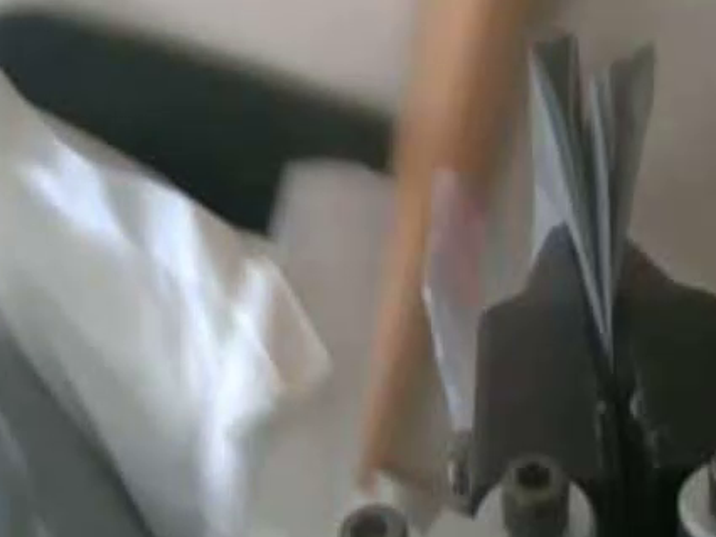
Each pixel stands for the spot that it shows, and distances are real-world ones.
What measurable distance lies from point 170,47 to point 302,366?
290mm

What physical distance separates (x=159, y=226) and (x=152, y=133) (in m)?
0.097

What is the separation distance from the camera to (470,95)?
0.322 metres

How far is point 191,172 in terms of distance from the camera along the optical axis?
2.653 feet

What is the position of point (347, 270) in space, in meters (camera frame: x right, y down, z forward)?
(-0.006, 0.002, 0.709)

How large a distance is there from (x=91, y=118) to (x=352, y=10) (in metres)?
0.253

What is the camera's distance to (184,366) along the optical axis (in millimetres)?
737

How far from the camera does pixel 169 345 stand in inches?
29.08

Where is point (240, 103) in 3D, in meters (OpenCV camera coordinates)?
(-0.107, -0.116, 0.804)

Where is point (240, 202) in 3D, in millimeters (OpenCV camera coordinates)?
(-108, -46, 811)

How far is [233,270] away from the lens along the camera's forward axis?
2.403 feet

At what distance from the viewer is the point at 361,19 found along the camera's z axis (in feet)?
2.456

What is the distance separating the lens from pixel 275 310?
2.176 ft

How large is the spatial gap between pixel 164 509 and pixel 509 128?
498 mm

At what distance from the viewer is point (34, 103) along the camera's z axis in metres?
0.806

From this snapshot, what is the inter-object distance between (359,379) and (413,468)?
0.135m

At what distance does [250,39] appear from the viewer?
0.783m

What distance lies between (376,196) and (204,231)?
15.5 centimetres
